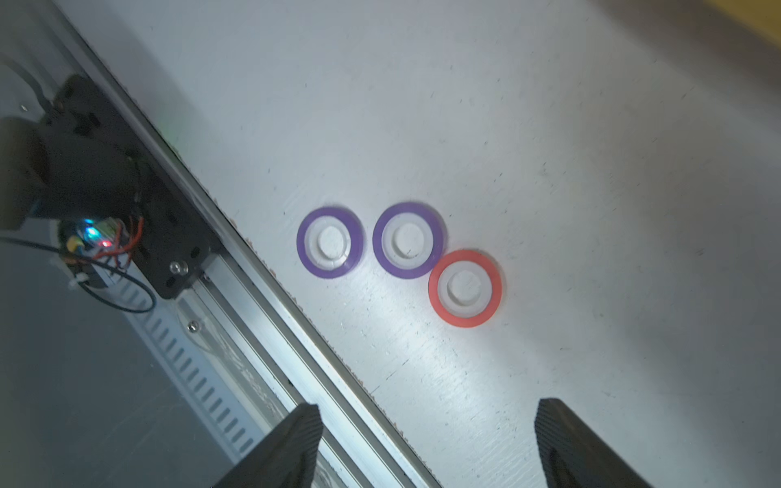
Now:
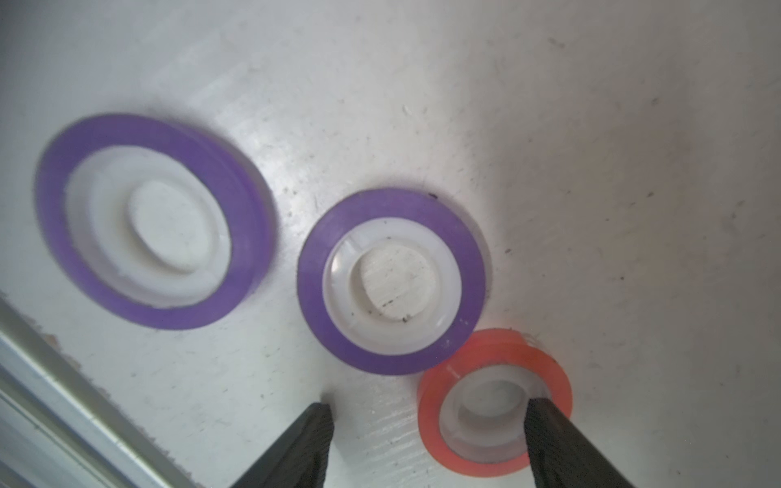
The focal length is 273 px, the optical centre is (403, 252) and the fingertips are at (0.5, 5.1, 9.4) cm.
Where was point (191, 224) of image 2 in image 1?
[338, 239]
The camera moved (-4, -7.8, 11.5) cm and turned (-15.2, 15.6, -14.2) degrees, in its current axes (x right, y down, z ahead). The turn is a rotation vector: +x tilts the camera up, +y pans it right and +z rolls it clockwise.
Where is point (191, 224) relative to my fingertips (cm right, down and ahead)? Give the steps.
Match in image 1: (338, 239)
Lens distortion: small
With the camera's turn undone = (338, 239) rotated by (15.2, -15.6, 14.2) degrees = (261, 129)
Parallax in y = 129 - 224 = -95 px
Pixels from centre = 129 - 252 = -123 px
Depth = (focal length * move down - pixels from centre * move ahead) / parallax = (273 * (-7.8) - (-123) * 11.5) / (-95) = (-2129.4 - (-1414.5)) / (-95) = -714.9 / (-95) = 7.5 cm
Right of the camera = (x - centre x) * depth / focal length = (191 - 403) * 7.5 / 273 = -5.8 cm
Down from the camera = (y - centre y) * depth / focal length = (224 - 252) * 7.5 / 273 = -0.8 cm
Offset = (right, down, depth) - fingertips = (-5.8, -0.8, 7.5) - (0.5, 5.1, 9.4) = (-6.3, -5.9, -1.9) cm
Would closing now pinch that exact spot? no
